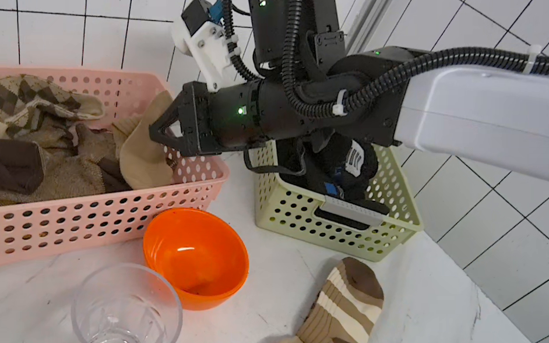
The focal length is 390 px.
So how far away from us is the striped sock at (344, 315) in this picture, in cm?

Somewhere near 47.1 cm.

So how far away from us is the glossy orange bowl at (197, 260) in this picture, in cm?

Somewhere near 42.1 cm.

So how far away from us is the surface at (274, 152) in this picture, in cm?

Somewhere near 52.4 cm.

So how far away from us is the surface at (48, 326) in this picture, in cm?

Somewhere near 30.6 cm.

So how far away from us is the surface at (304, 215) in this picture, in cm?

Somewhere near 52.3 cm.

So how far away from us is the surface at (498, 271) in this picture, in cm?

Somewhere near 70.5 cm.

